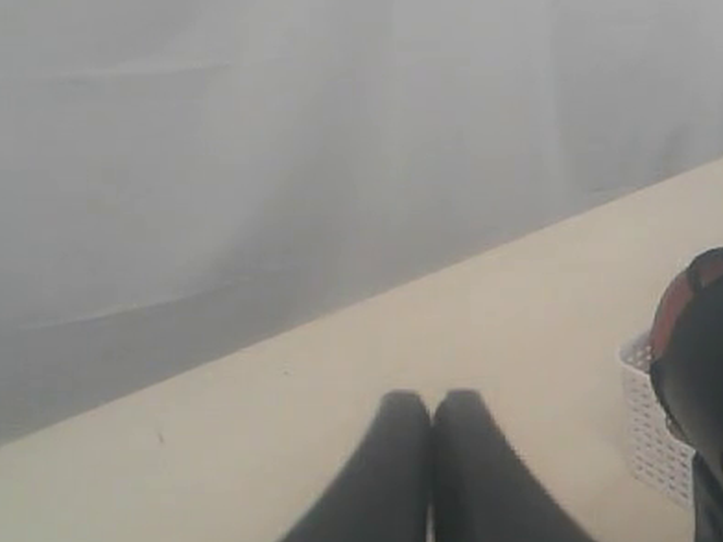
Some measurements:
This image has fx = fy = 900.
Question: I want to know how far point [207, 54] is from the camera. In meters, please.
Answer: 0.970 m

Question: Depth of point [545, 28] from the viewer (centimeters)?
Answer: 115.2 cm

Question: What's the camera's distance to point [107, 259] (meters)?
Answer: 1.017 m

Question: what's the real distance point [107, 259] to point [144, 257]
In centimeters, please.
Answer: 3.9 cm

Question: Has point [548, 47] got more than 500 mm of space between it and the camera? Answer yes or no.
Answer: yes

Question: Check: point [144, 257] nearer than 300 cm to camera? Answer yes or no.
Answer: yes

